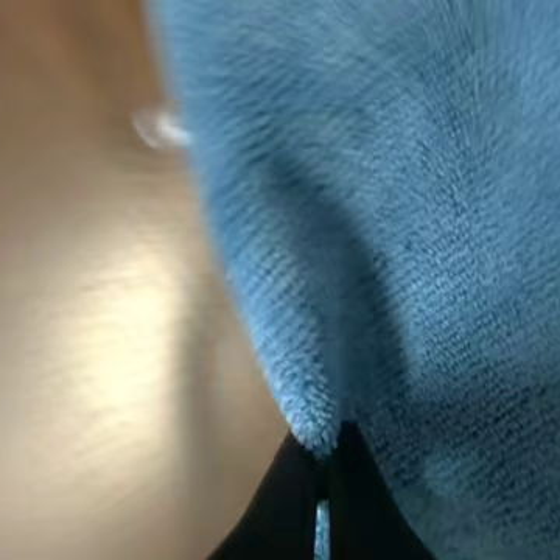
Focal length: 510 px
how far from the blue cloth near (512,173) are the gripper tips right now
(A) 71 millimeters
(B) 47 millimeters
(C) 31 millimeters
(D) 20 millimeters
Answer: A
